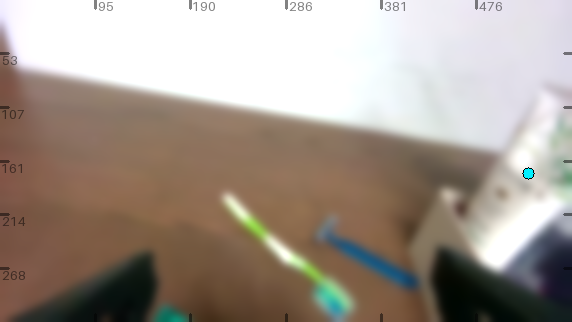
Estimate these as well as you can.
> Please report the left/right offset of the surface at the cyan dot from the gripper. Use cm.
right 18.7
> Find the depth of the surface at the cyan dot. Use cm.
22.4
